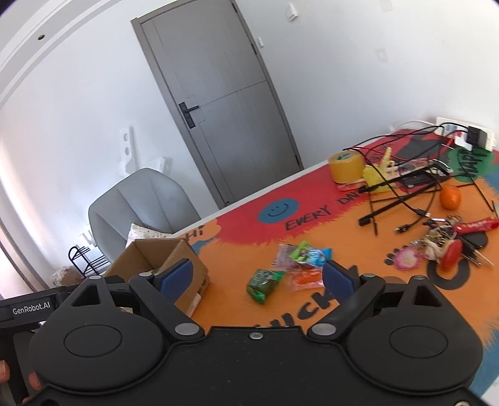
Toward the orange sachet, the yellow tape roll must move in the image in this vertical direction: down.
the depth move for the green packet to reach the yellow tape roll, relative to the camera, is farther
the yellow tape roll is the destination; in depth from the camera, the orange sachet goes farther
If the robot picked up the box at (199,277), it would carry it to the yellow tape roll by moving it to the right in the frame.
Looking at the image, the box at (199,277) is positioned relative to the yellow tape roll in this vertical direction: down.
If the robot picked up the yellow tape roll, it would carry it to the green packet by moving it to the left in the frame.
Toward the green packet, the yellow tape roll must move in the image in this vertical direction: down.
